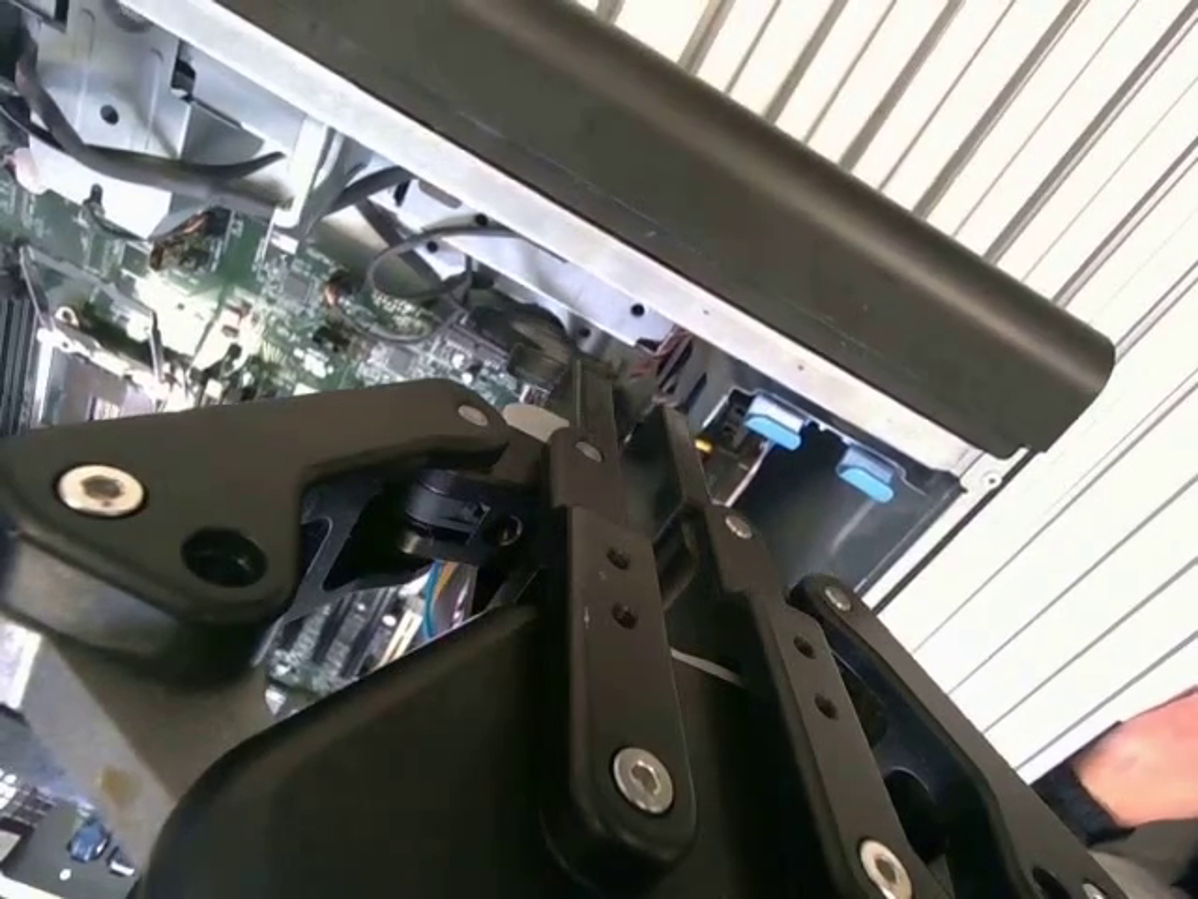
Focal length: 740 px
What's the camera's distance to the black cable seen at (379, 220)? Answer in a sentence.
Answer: From the viewpoint of this photo, the black cable seen at (379, 220) is 13.5 inches away.
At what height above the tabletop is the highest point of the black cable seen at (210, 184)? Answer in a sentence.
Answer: Measured up from the tabletop, the highest point of the black cable seen at (210, 184) is at 4.7 inches.
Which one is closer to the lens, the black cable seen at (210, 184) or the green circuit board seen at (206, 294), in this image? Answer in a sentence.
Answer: Comparing the black cable seen at (210, 184) and the green circuit board seen at (206, 294), the smaller distance from the camera belongs to the black cable.
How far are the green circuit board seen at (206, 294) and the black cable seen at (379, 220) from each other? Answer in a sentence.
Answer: The distance separating the green circuit board seen at (206, 294) and the black cable seen at (379, 220) is roughly 3.8 inches.
